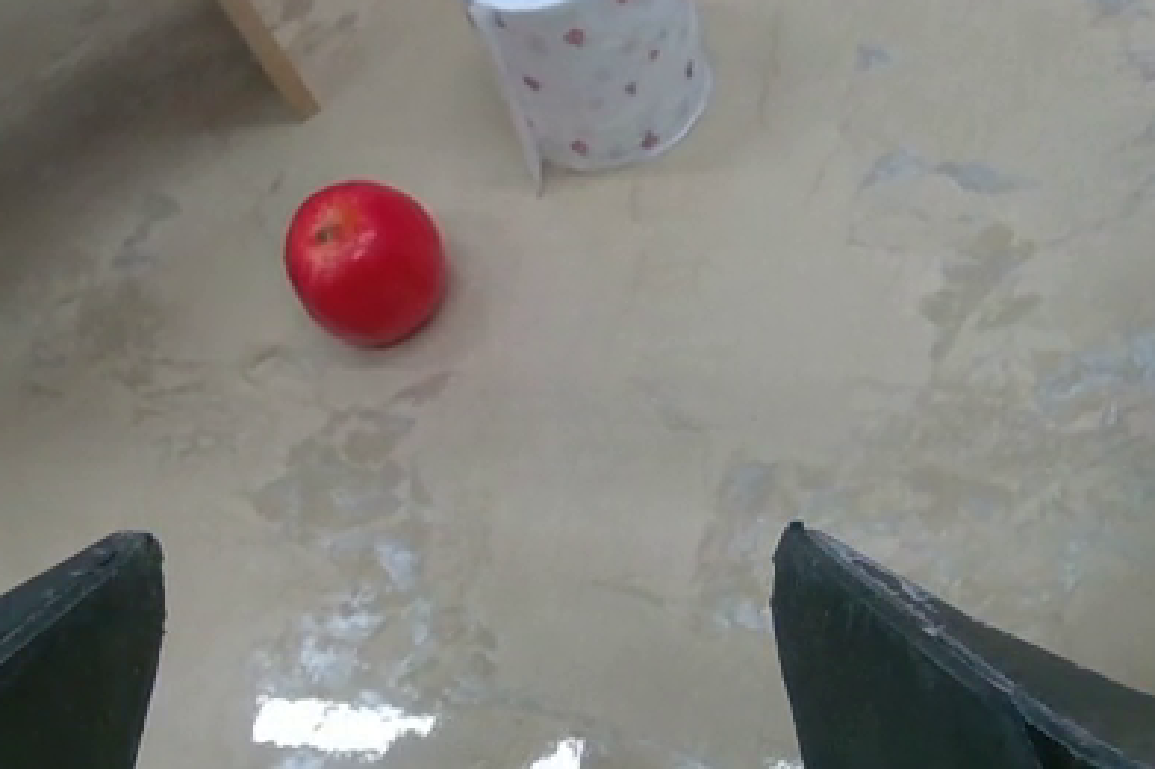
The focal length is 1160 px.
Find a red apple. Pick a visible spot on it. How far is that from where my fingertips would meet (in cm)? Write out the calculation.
Where the fingertips would meet: pixel (463, 555), depth ~ 14.9 cm
Red apple: pixel (363, 243), depth ~ 54.3 cm
Forward = object depth - fingertip depth = 54.3 - 14.9 = 39.4 cm
Right of the fingertips ~ -5.0 cm
Down from the fingertips ~ -9.9 cm
Distance = sqrt(forward**2 + right**2 + down**2) = sqrt(39.4**2 + (-5.0)**2 + (-9.9)**2) = 40.9 cm
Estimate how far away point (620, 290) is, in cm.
56.3
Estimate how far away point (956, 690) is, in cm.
9.3
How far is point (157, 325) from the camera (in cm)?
66.0
